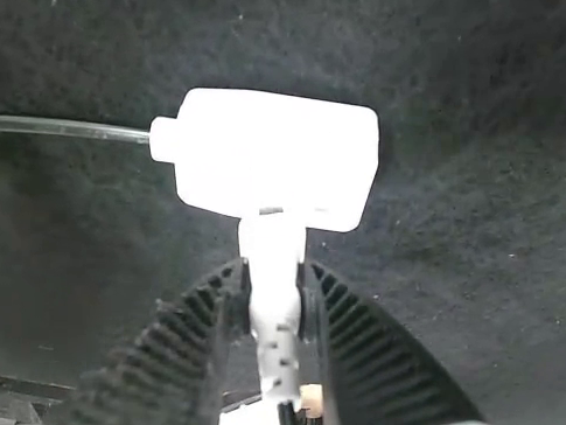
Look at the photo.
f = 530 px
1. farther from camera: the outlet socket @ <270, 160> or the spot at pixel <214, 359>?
The outlet socket @ <270, 160>.
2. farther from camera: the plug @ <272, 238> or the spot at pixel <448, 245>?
The spot at pixel <448, 245>.
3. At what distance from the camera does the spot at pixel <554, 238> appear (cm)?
16.1 centimetres.
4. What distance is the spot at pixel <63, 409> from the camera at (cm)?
8.6 centimetres.
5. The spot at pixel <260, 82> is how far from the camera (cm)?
12.9 centimetres.
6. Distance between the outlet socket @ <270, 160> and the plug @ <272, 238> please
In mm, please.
19 millimetres.
